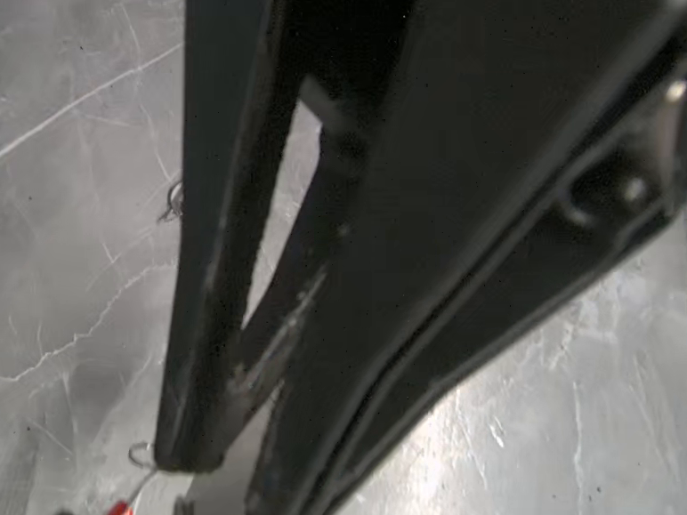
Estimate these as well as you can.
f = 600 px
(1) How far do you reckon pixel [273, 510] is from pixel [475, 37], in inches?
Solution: 2 inches
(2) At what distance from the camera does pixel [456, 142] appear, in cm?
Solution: 7 centimeters
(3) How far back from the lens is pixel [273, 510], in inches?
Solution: 3 inches
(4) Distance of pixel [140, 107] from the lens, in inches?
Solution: 14 inches
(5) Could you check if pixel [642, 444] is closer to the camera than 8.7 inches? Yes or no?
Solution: No
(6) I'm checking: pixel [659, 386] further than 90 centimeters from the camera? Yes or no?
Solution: No
